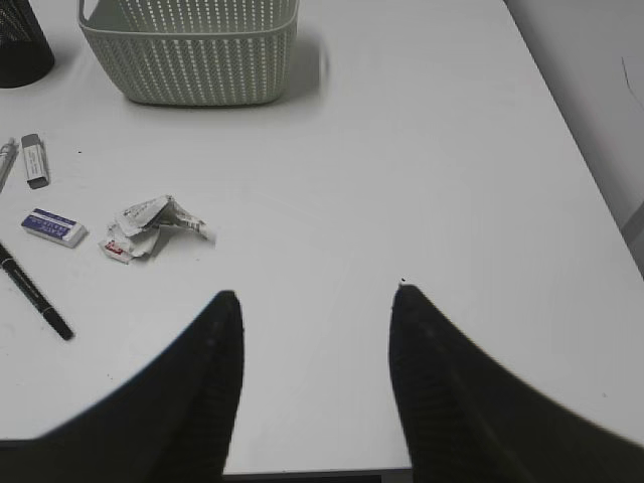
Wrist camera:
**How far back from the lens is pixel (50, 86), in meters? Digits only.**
0.53

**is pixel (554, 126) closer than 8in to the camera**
no

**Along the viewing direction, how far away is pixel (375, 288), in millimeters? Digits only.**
377

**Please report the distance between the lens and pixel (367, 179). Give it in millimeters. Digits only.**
446

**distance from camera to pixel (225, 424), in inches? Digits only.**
4

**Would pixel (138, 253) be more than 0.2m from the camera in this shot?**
yes

